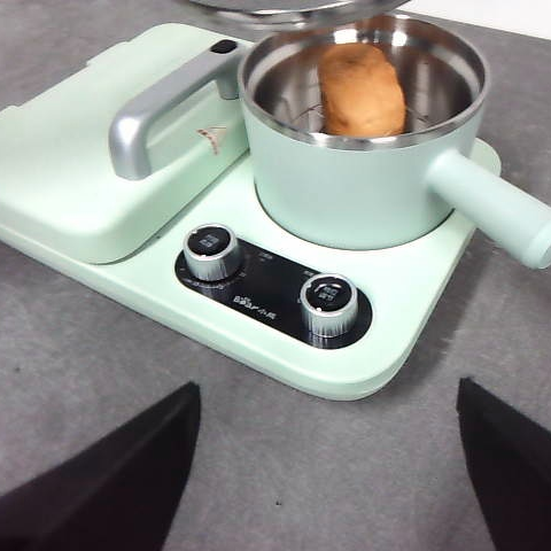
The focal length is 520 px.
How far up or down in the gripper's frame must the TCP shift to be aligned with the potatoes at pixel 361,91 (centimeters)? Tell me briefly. The gripper should go 6.1 cm up.
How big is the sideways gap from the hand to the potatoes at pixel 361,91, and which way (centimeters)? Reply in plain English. 2.1 cm to the right to line up with the potatoes at pixel 361,91.
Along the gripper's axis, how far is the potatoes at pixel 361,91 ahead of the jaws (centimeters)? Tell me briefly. Around 23.7 cm forward.
